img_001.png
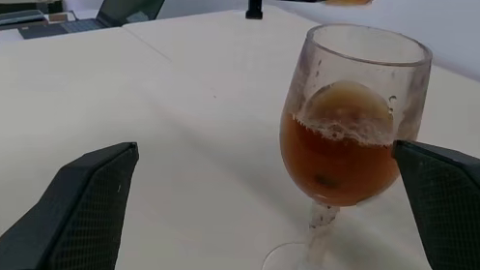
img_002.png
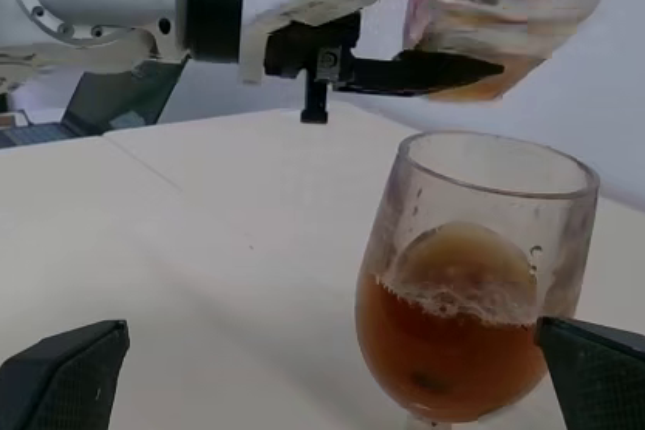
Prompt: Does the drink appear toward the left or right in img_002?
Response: right

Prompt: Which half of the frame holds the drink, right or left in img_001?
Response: right

